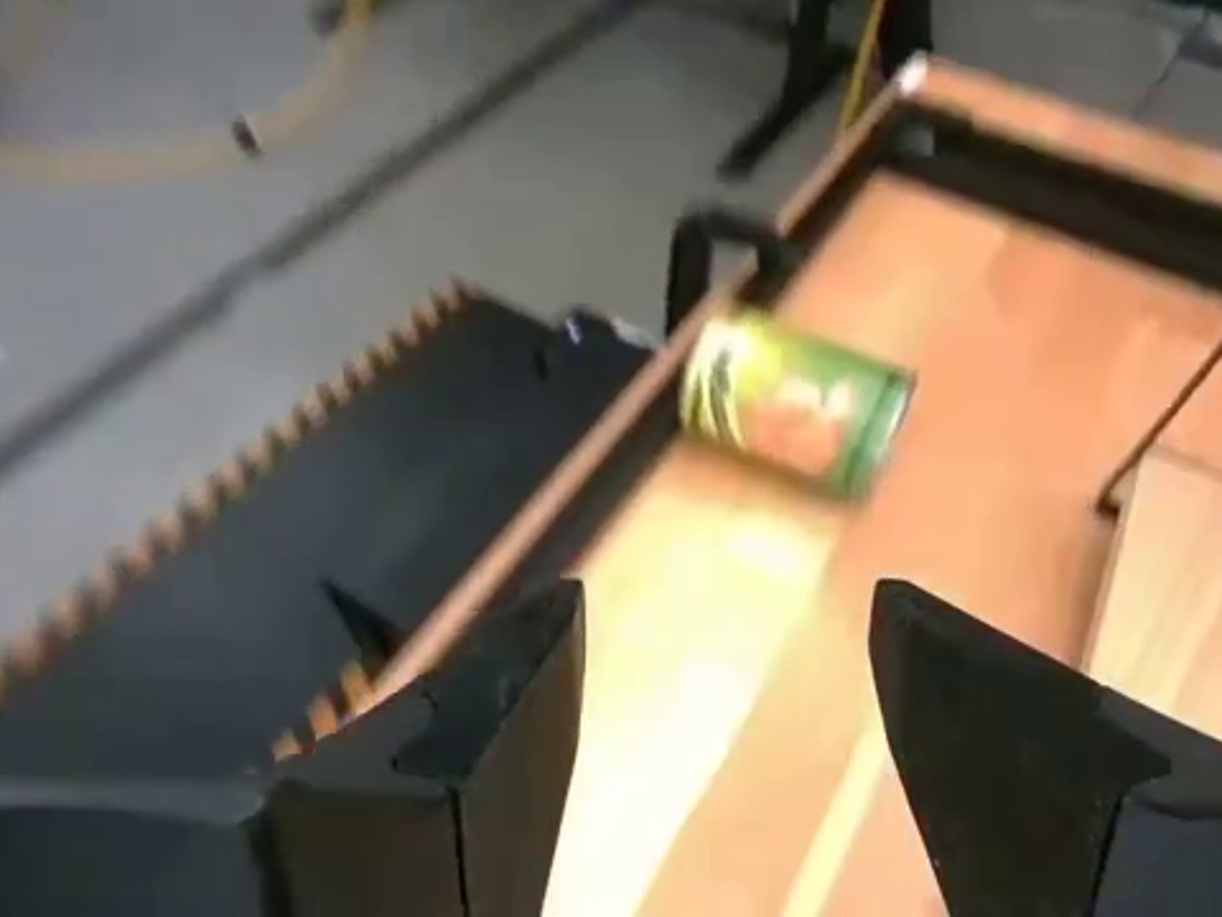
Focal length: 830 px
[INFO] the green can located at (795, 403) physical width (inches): 2.6
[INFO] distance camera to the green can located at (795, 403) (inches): 15.2
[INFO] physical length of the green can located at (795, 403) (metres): 0.101
